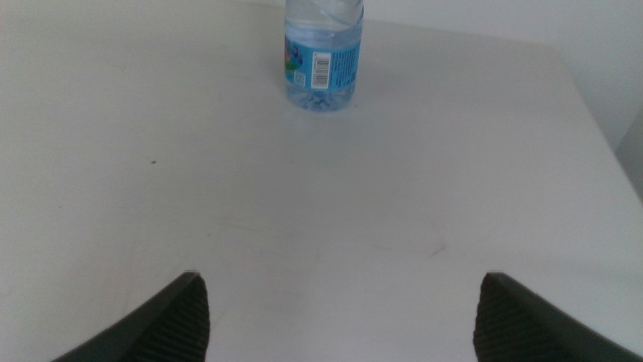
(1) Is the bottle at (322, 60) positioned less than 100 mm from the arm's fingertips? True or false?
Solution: False
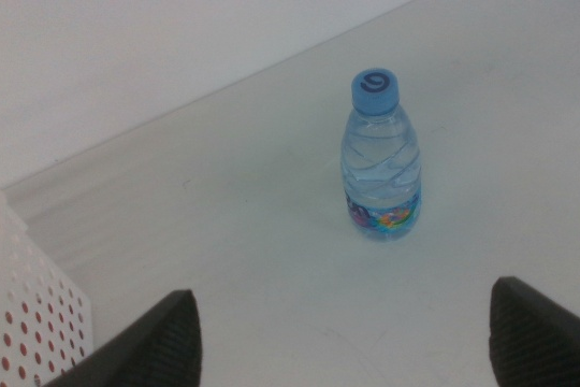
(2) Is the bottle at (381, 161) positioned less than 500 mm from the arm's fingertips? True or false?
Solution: True
